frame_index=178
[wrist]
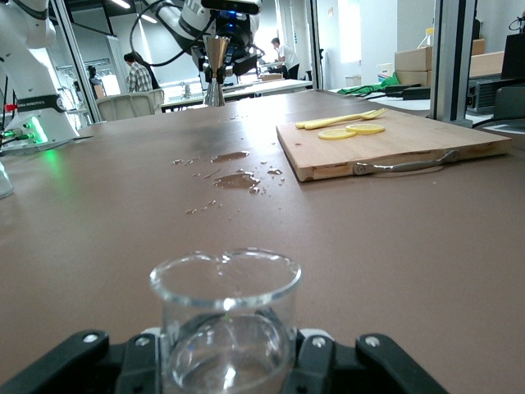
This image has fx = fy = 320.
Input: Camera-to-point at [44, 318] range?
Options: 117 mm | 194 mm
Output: 194 mm
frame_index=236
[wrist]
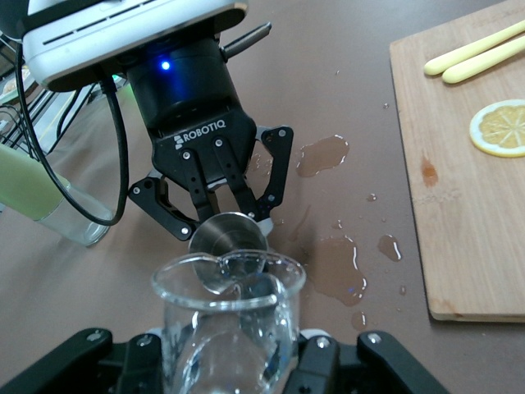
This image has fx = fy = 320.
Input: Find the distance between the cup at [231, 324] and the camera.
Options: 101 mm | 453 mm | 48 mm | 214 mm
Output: 101 mm
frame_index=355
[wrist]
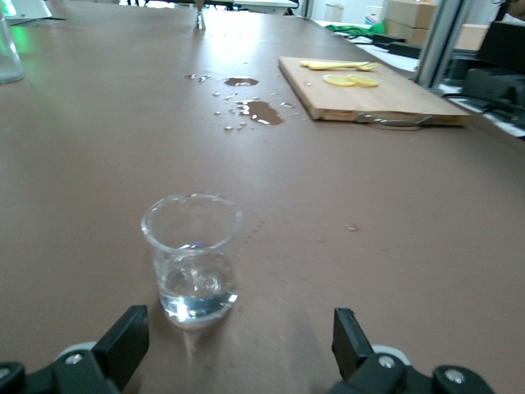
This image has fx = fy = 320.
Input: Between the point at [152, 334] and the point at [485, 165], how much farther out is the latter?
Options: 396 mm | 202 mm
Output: 202 mm
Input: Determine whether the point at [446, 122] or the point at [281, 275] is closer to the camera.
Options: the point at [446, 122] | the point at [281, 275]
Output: the point at [281, 275]
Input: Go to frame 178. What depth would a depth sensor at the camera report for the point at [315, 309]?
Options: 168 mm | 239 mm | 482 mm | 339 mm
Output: 168 mm
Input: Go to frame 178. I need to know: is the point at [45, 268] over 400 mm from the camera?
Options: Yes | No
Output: No
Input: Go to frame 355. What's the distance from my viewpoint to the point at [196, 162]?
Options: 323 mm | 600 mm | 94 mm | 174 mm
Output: 323 mm
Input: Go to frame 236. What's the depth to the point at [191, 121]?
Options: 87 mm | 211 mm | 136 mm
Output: 211 mm
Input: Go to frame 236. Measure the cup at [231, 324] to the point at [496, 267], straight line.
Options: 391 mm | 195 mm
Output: 195 mm
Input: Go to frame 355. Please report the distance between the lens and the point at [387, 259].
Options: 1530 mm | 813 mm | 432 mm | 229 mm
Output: 229 mm
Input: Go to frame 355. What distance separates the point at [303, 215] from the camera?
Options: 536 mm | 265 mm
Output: 265 mm
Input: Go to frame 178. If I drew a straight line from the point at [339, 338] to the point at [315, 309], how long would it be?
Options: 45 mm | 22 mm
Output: 22 mm
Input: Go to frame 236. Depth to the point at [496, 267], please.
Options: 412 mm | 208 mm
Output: 208 mm
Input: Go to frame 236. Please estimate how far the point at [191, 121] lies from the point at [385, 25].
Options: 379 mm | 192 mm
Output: 379 mm
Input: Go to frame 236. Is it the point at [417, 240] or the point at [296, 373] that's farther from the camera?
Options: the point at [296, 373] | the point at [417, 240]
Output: the point at [417, 240]
